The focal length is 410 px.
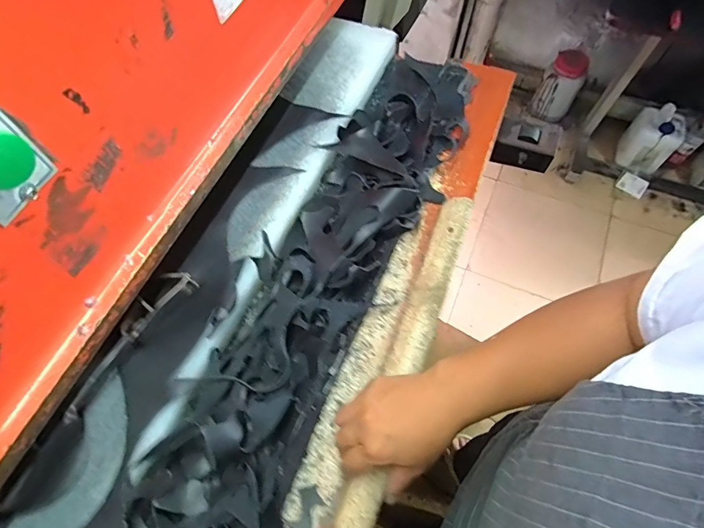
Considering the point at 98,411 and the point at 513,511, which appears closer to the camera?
the point at 513,511

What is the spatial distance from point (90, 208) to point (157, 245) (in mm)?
83

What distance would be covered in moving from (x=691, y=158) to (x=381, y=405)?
80.15 inches

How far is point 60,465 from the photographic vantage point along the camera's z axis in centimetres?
40.5

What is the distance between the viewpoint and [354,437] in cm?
37.0

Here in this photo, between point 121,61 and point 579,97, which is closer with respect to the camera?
point 121,61

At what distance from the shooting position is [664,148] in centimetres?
173.9

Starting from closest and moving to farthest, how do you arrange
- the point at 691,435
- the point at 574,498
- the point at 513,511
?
the point at 691,435 → the point at 574,498 → the point at 513,511

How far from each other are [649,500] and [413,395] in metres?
0.193

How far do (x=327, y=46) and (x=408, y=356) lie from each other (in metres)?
0.535

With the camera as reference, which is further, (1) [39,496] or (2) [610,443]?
(1) [39,496]

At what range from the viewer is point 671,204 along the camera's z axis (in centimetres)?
175.5

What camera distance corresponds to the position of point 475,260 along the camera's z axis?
1661 millimetres

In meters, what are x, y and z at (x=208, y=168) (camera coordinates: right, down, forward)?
(-0.174, -0.116, 0.492)

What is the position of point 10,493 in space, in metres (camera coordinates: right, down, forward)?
(-0.320, 0.215, 0.381)

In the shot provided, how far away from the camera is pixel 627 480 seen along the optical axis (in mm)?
206

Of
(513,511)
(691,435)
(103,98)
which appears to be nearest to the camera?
(691,435)

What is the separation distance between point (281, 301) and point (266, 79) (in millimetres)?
310

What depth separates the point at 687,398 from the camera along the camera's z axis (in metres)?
0.203

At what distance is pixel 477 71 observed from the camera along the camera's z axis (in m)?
0.687

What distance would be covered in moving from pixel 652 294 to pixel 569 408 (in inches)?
4.78

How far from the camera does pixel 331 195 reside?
1.967 ft

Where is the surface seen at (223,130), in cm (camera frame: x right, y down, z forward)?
(-16.3, -16.9, 51.5)
